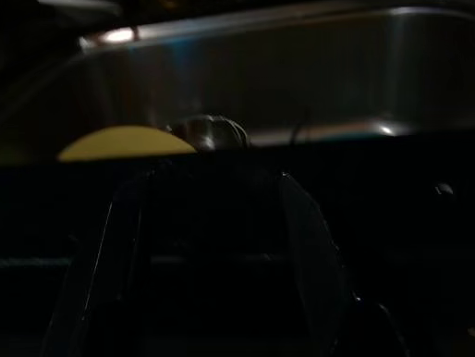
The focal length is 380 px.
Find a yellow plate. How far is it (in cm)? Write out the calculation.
Position in the image: (124, 141)
Opposite edges: (67, 146), (178, 138)
Apparent size = √((178 − 67)² + (146 − 138)²) = 111 px
Physical size ≈ 12.8 cm
Depth = focal length × physical size / apparent size = 380 × 12.8 / 111 = 43.8 cm
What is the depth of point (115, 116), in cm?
53.3
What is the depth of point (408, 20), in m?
0.466
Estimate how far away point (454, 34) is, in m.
0.423
